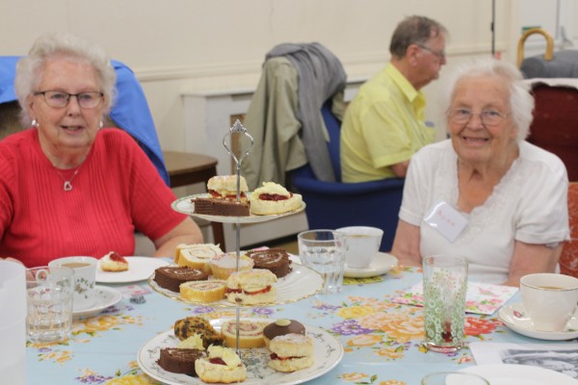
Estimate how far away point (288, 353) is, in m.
1.363
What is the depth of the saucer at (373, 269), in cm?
193.3
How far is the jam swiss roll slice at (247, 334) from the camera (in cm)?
147.2
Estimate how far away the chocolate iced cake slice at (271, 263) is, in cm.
149.8
